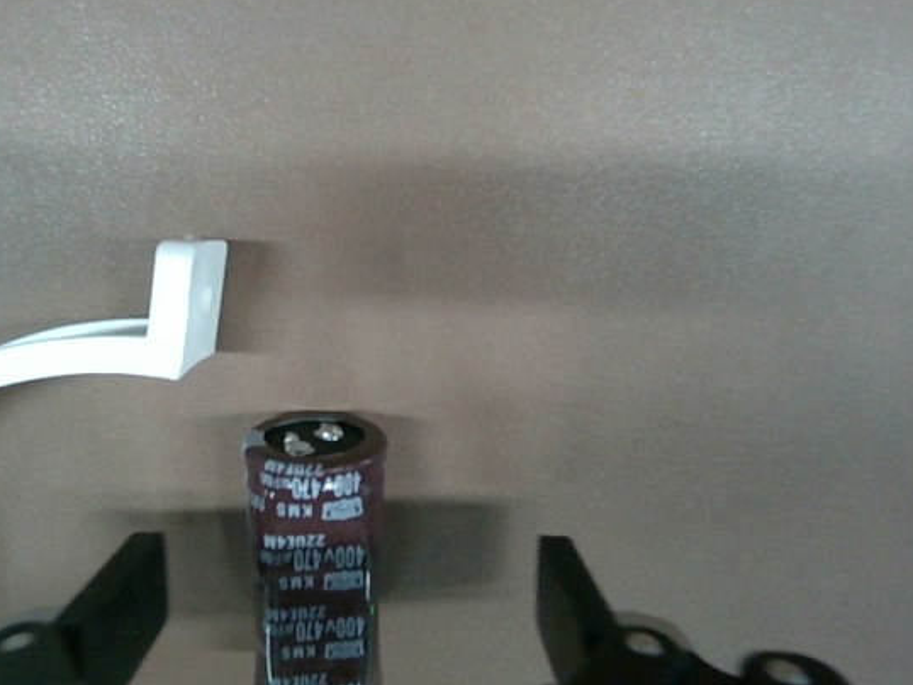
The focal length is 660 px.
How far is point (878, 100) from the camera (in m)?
0.14
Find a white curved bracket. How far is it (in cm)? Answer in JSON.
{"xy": [162, 345], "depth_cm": 11.9}
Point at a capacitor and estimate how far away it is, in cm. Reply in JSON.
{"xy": [313, 462], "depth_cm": 12.6}
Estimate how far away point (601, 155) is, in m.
0.14
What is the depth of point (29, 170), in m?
0.14
